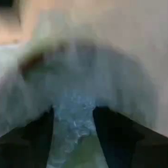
- Which one is more in the foreground, the spot at <69, 17> or the spot at <114, 114>?
a) the spot at <69, 17> b) the spot at <114, 114>
- b) the spot at <114, 114>
- Need depth of the spot at <109, 29> from the camera.
a) 29.4 cm b) 62.3 cm c) 20.1 cm d) 42.8 cm
- c) 20.1 cm
- At what distance from the camera does the spot at <144, 24> appear?
a) 34.0 cm b) 7.4 cm c) 12.3 cm d) 20.4 cm
- d) 20.4 cm
- Find the depth of the spot at <5, 31>.
a) 19.6 cm b) 10.6 cm
- a) 19.6 cm
- What depth would a depth sensor at the camera report for the spot at <11, 15>?
a) 32.5 cm b) 20.2 cm
- b) 20.2 cm
- What's the distance to the spot at <111, 16> from the camera position?
a) 20.6 cm b) 10.1 cm c) 2.4 cm d) 4.9 cm
- a) 20.6 cm
